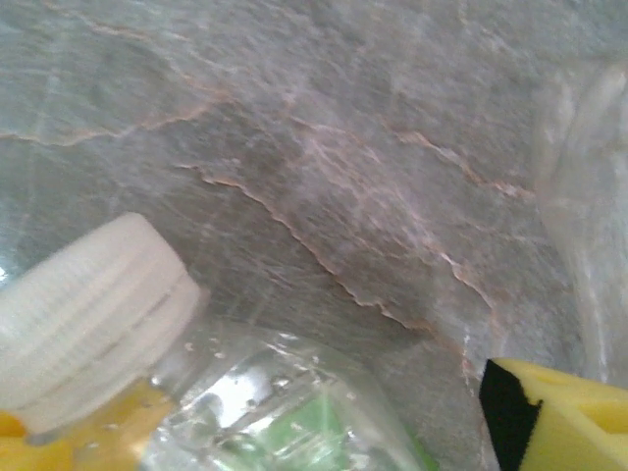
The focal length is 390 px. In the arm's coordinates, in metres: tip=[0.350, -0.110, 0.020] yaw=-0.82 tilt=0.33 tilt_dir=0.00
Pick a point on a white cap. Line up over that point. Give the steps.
White cap: at (99, 311)
Spot straight below the gripper: (309, 367)
Error right in the picture ≈ -0.044 m
Error up in the picture ≈ 0.025 m
Picture right, in the arm's axes = (cos(yaw), sin(yaw)) = (cos(-0.82), sin(-0.82)) = (0.682, -0.731)
Picture up, in the arm's axes = (-sin(yaw), cos(yaw)) = (0.731, 0.682)
Move = error right · picture right + error up · picture up = -0.044 · (0.682, -0.731) + 0.025 · (0.731, 0.682) = (-0.012, 0.049) m
Target = tip + move = (0.350, -0.110) + (-0.012, 0.049) = (0.338, -0.061) m
Distance to move = √((-0.012)² + 0.049²) = 0.050 m
Lined up to begin with (within 0.02 m)? 0.050 ≥ 0.02, so no
